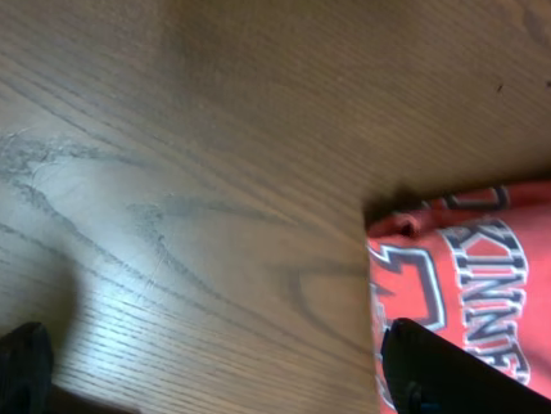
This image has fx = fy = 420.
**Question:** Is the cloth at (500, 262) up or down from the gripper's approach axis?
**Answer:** down

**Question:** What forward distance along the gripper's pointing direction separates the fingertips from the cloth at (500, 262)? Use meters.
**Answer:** 0.135 meters

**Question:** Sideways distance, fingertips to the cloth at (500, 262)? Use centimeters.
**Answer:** 17.0 centimeters to the right

